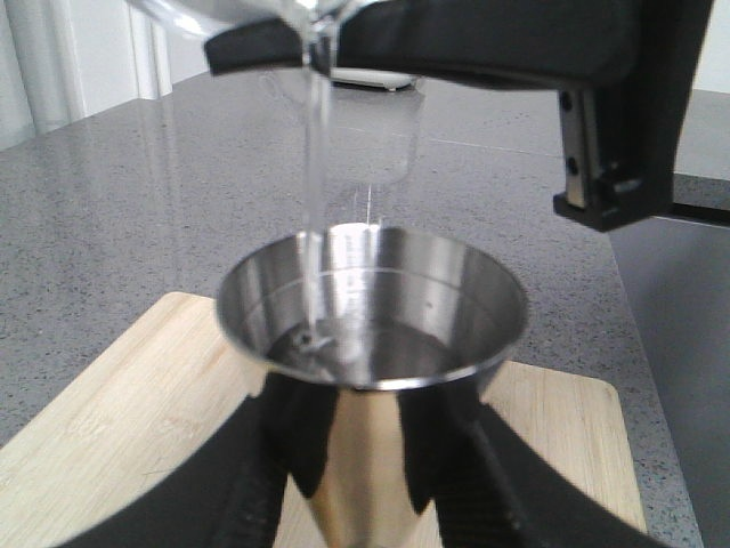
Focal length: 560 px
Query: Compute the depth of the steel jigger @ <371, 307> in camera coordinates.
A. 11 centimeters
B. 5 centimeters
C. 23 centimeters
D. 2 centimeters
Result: A.
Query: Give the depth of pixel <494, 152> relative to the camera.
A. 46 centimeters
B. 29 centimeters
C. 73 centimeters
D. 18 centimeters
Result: C.
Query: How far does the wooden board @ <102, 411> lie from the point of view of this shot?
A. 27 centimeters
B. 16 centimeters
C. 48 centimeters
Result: A.
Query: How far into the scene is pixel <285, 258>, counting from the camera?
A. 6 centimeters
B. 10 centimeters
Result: B.
